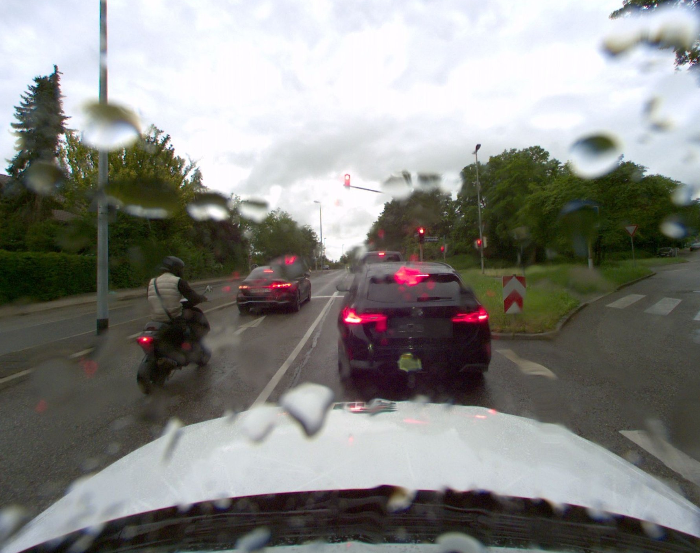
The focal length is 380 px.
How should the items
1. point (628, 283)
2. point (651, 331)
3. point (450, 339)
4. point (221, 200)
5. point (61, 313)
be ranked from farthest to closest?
1. point (221, 200)
2. point (628, 283)
3. point (61, 313)
4. point (651, 331)
5. point (450, 339)

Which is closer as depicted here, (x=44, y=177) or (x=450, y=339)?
(x=450, y=339)

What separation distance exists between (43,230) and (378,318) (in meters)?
27.3

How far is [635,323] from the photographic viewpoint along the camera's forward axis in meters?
7.89

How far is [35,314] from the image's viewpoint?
1466 centimetres

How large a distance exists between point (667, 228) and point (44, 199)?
72.0 metres

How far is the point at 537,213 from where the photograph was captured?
18.9m

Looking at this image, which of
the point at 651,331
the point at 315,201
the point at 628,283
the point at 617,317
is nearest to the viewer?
the point at 651,331

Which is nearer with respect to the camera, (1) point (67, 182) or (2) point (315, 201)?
(1) point (67, 182)

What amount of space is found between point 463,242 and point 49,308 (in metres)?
44.4

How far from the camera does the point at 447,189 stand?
5990 cm

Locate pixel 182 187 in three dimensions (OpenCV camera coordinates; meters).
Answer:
(-13.47, -7.24, 31.10)

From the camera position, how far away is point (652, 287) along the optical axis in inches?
565

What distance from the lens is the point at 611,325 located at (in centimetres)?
785

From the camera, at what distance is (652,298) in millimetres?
11373

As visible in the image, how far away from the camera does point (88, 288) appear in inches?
821

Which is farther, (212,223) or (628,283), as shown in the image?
(212,223)

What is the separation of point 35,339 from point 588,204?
19.9m

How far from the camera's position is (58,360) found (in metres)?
6.17

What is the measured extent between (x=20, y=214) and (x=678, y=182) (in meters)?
77.4

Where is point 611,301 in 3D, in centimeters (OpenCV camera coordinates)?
(779, 72, 1118)

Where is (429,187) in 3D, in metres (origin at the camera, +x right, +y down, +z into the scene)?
(12.73, -13.85, 58.91)

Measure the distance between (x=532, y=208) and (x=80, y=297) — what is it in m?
23.6
